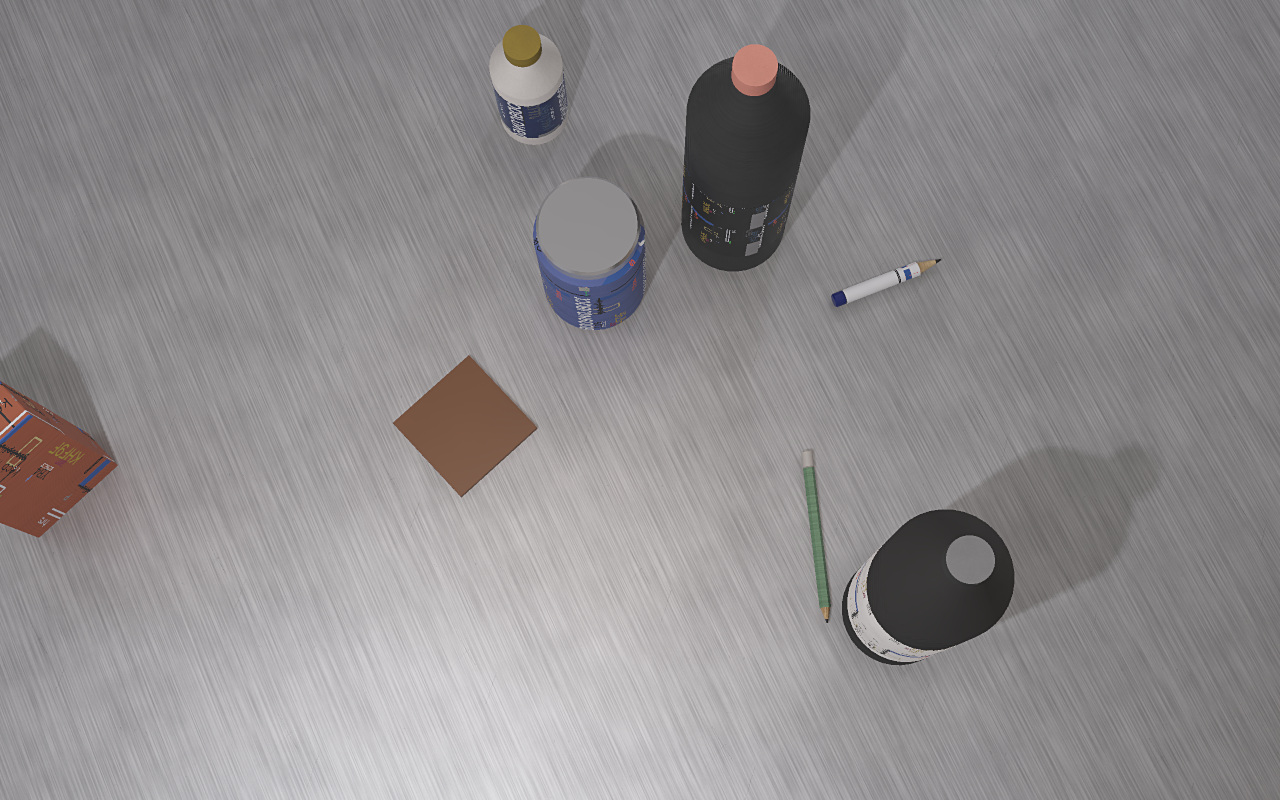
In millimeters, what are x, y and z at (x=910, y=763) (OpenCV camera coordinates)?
(212, 285, 1267)

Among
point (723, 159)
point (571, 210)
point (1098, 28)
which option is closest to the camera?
point (723, 159)

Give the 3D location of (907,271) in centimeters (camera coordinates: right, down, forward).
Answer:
(22.3, -10.7, 134.6)

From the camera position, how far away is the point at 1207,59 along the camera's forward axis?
1400mm

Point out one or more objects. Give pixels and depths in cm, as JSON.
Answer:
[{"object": "tile", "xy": [465, 426], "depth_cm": 132.6}, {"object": "marker", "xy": [881, 282], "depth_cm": 134.4}]

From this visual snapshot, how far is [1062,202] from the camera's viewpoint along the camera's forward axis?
1.371m

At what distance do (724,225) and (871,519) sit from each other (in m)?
0.269

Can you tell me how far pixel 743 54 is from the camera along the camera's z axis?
1.069m

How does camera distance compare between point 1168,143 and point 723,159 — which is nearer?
point 723,159

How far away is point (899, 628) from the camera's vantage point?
108.8 cm

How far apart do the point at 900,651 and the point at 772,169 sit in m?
0.361

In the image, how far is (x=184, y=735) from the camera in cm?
127.7

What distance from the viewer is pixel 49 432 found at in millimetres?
1184

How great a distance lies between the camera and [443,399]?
1.331 m

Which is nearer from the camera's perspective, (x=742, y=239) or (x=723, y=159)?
(x=723, y=159)

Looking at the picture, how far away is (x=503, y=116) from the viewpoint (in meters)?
1.355

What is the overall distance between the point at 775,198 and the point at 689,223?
11.8 centimetres

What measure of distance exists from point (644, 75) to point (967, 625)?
59.4 cm
